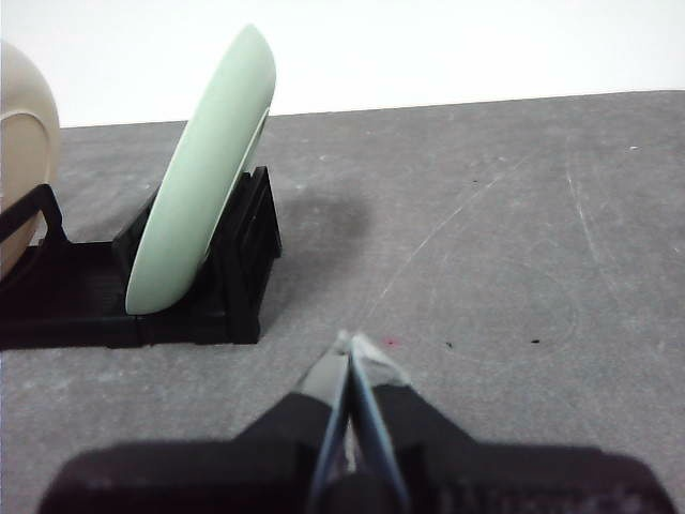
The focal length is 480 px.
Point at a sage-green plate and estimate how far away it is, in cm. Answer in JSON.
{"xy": [217, 144], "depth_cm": 23.3}
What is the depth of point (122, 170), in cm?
59.2
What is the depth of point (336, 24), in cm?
66.5
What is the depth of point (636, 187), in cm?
44.8
